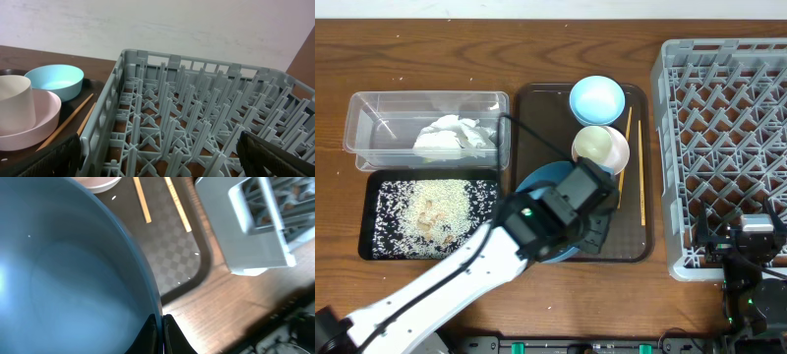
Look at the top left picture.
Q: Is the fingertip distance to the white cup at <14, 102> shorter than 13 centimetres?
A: no
